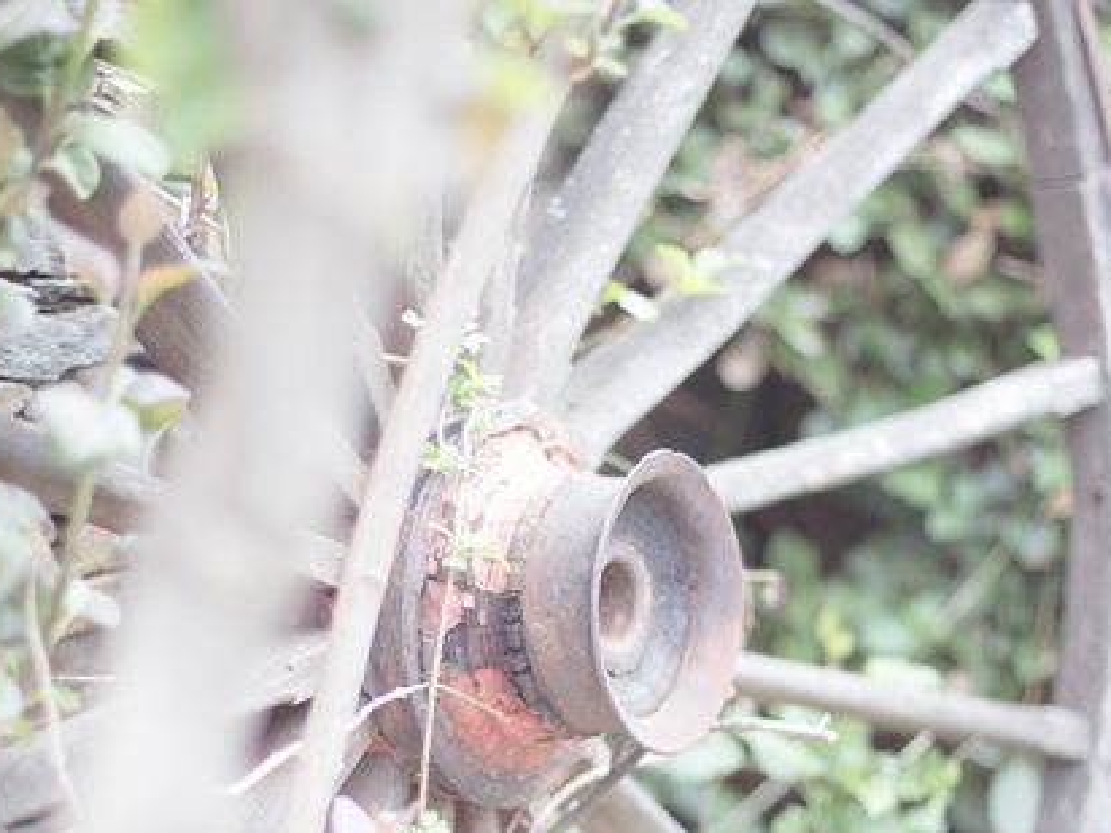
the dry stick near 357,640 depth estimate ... 1.47 m
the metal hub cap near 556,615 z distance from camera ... 1.71 m
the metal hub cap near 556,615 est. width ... 0.19 m
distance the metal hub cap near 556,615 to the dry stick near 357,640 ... 0.25 m
